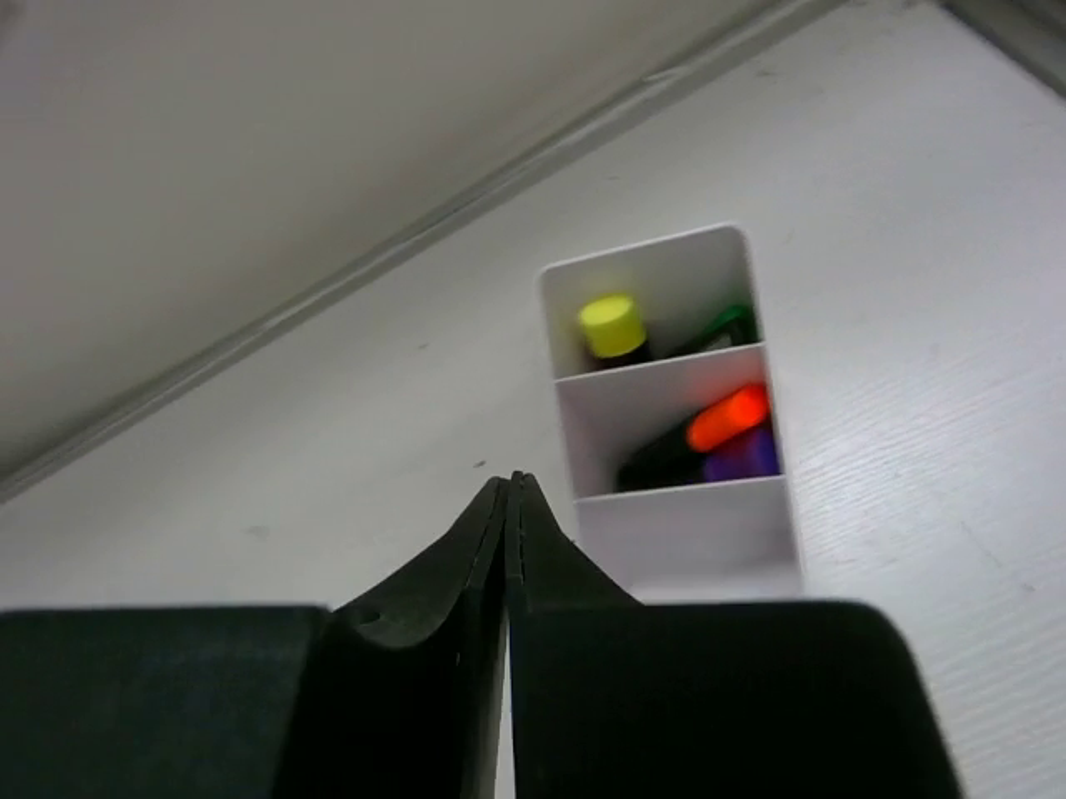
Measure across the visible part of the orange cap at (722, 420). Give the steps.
True size ~ 4.3 cm
Opposite edges: (686, 441), (766, 396)
Size in the image = sqrt((766 - 686)**2 + (441 - 396)**2) = 92 px
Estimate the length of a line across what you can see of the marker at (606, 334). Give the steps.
True size ~ 2.8 cm
Opposite edges: (586, 341), (641, 323)
Size in the image = sqrt((641 - 586)**2 + (341 - 323)**2) = 58 px
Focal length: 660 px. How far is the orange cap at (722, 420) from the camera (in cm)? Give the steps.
Distance = focal length * true size / size in the image = 660 * 4.3 / 92 = 30.8 cm
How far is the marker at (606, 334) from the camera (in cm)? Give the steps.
Distance = focal length * true size / size in the image = 660 * 2.8 / 58 = 31.9 cm
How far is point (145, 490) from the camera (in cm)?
54.7
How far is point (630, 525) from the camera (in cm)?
32.1
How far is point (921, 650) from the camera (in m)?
0.302
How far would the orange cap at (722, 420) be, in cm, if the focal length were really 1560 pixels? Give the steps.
Distance = focal length * true size / size in the image = 1560 * 4.3 / 92 = 72.9 cm
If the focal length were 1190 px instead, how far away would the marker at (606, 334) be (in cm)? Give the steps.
Distance = focal length * true size / size in the image = 1190 * 2.8 / 58 = 57.4 cm
